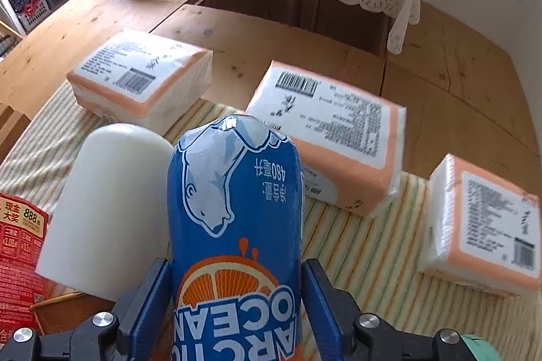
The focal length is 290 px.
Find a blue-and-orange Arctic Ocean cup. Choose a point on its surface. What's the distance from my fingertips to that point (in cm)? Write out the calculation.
Where the fingertips would meet: pixel (237, 268), depth ≈ 12.9 cm
Blue-and-orange Arctic Ocean cup: pixel (234, 240), depth ≈ 9.7 cm
Ahead = object depth − fingertip depth = 9.7 − 12.9 = -3.2 cm
Right of the fingertips ≈ -0.1 cm
Down from the fingertips ≈ -1.9 cm
Total distance = √(ahead² + right² + down²) = √((-3.2)² + (-0.1)² + (-1.9)²) = 3.7 cm
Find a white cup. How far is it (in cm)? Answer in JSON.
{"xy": [114, 212], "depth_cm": 12.9}
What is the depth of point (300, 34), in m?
0.73
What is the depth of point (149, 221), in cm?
14.0
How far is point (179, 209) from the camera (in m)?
0.11
